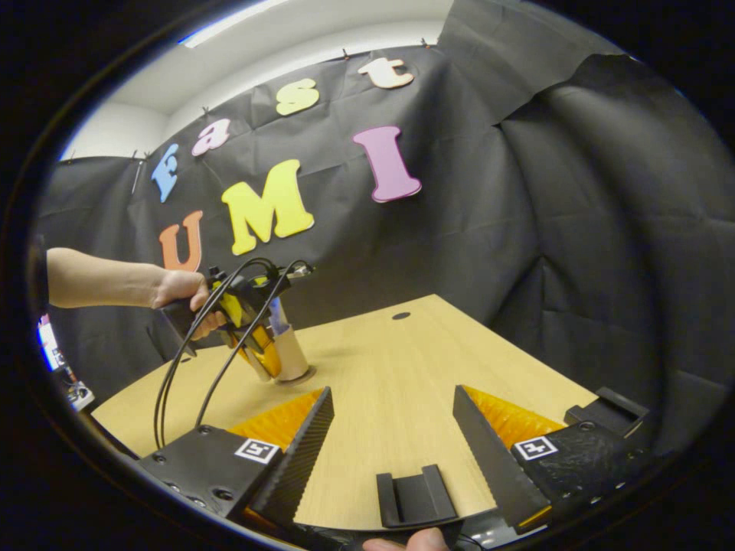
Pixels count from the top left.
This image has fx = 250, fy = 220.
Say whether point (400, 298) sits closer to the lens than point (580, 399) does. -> no
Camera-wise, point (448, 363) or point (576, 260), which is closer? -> point (448, 363)
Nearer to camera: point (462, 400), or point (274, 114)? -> point (462, 400)
